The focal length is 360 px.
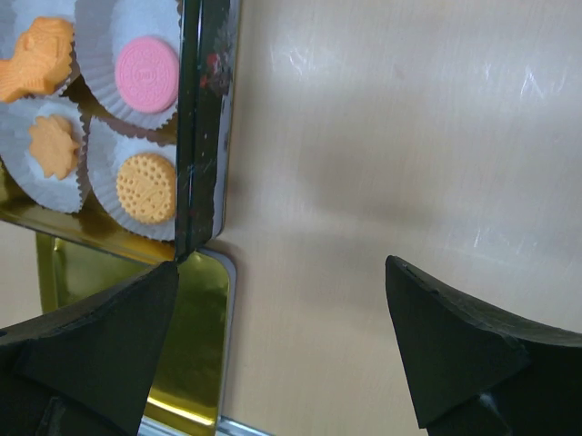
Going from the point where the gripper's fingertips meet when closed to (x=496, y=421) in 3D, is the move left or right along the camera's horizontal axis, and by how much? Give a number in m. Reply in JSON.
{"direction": "right", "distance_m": 0.046}

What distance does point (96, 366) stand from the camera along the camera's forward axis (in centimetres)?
8.8

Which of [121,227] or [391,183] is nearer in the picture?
[391,183]

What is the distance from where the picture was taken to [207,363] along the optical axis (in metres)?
0.292

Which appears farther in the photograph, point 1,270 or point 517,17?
point 1,270

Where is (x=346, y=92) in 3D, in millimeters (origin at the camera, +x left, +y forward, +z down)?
(-30, 201, -72)

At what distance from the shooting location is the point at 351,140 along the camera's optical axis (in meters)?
0.208

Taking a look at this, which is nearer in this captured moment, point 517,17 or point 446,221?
point 517,17

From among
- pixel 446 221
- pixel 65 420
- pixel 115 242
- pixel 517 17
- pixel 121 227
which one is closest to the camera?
pixel 65 420

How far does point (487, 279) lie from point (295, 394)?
0.541 ft

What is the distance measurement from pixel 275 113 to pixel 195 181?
63mm

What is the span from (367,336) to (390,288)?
0.375 ft

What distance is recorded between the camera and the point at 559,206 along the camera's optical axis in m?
0.187

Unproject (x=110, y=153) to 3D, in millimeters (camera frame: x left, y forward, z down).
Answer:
(121, 236, -45)

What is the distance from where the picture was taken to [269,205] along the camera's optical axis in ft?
0.771

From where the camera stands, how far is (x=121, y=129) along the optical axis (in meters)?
0.210

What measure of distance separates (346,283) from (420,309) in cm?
12.9

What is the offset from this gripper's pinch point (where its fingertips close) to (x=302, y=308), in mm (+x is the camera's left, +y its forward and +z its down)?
(-12, 101, 42)

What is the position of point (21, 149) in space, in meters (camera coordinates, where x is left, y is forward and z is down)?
(0.197, 0.257, -0.052)

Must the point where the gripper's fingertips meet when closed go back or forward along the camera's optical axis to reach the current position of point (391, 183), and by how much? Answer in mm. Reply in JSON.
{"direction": "forward", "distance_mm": 59}

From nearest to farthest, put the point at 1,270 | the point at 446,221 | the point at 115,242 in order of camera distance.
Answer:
the point at 446,221
the point at 115,242
the point at 1,270

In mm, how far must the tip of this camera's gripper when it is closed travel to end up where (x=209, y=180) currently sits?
90

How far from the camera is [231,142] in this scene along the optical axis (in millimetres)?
229

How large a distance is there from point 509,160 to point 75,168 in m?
0.276

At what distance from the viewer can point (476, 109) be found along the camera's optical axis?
18.5cm

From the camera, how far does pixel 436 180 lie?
20.1cm

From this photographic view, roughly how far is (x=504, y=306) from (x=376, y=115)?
0.442 feet
